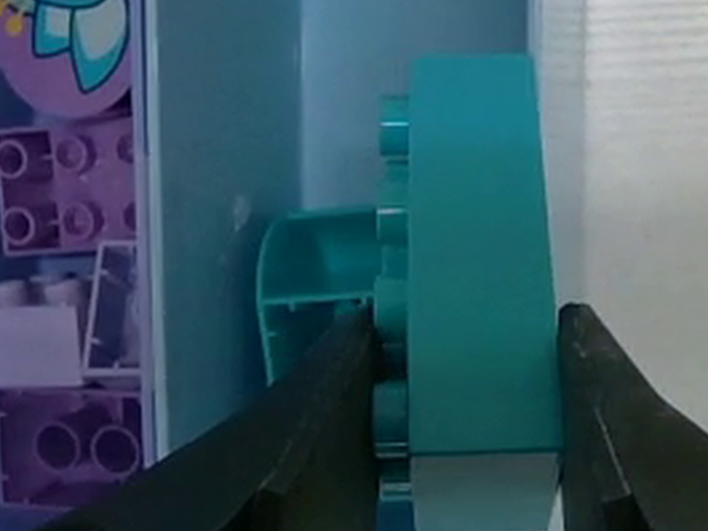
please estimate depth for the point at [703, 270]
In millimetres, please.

Somewhere near 240 mm.

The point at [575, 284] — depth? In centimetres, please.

I'd say 24.7 cm.

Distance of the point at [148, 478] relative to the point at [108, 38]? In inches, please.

Straight line: 6.6 in.

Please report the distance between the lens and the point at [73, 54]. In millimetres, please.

244 mm from the camera.

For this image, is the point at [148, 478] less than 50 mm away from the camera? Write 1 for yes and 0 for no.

0

